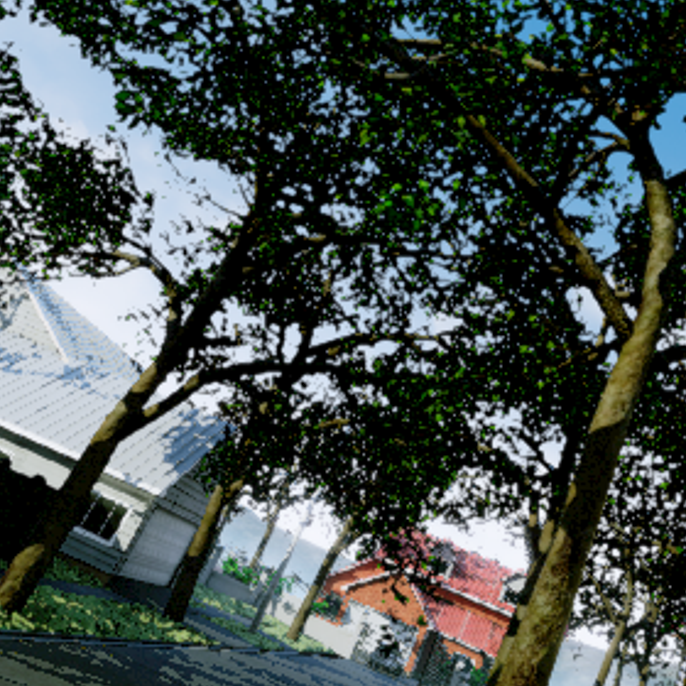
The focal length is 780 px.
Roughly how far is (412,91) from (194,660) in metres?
15.9

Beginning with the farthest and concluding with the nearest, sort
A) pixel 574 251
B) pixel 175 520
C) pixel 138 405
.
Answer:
pixel 175 520, pixel 138 405, pixel 574 251

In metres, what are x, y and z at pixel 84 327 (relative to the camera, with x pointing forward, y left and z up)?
(43.37, 12.55, 1.35)

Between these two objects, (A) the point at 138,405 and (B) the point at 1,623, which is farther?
(A) the point at 138,405

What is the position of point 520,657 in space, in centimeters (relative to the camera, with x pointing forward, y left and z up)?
(1169, -265, -433)

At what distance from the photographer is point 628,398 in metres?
12.6

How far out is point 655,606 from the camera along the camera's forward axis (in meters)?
53.5

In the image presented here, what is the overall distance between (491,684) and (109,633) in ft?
38.3

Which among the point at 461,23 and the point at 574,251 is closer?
the point at 574,251

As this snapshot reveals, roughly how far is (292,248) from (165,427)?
1424cm

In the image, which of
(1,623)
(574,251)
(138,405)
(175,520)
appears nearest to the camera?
(574,251)

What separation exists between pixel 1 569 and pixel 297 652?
63.1ft

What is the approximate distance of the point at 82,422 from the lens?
3235cm

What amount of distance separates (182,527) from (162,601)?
9.69ft

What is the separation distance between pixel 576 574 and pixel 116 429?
10911 millimetres

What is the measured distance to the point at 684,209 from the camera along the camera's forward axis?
77.0ft

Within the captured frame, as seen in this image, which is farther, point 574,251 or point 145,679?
point 145,679

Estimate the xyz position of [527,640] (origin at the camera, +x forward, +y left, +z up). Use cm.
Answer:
(1173, -277, -412)

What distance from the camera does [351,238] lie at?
2202cm

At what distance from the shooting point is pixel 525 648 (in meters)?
11.7

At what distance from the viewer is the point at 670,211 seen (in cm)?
1388

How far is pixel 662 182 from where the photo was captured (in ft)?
46.3

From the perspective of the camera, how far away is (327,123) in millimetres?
15136
